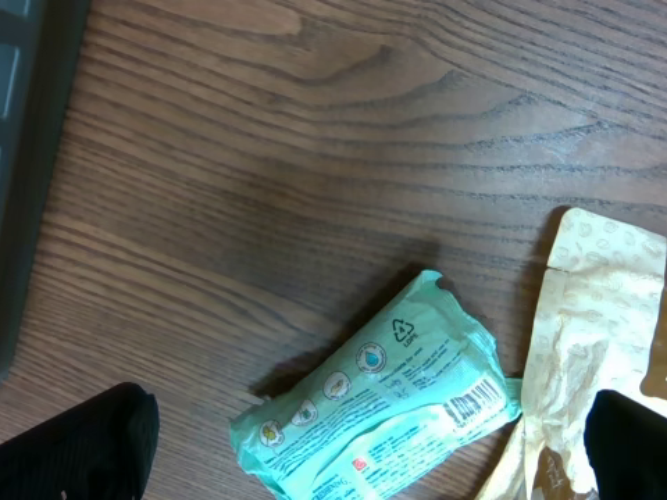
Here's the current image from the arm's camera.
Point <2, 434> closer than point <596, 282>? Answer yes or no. no
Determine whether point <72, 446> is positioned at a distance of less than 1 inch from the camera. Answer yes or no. no
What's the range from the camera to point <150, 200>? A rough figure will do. 9 inches.
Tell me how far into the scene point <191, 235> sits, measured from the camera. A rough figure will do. Maybe 9 inches.
